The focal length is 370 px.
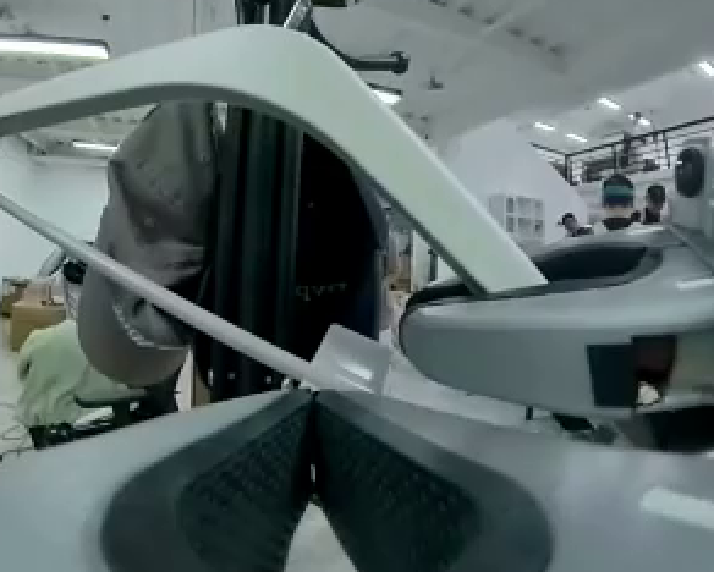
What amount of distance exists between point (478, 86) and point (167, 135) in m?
3.60

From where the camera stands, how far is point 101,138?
10.183 ft

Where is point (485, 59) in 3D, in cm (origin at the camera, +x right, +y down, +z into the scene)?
(111.5, -180.6, 263.0)

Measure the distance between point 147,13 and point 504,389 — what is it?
322.9 centimetres

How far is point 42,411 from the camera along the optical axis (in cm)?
116.0

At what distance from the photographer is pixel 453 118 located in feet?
12.07

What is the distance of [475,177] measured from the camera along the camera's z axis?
412.5 centimetres

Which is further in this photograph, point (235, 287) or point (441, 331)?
point (235, 287)

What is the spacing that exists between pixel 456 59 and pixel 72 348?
3.30 meters

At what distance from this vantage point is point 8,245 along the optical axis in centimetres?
324.9

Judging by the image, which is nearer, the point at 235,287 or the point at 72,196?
the point at 235,287

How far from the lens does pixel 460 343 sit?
11.5cm

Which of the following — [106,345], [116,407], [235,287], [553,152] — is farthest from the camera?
[553,152]

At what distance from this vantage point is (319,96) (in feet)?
0.41

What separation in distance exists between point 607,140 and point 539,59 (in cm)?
182.4

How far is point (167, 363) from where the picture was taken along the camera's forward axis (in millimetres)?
301

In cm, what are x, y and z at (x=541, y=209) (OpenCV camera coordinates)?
(233.0, -89.2, 439.3)
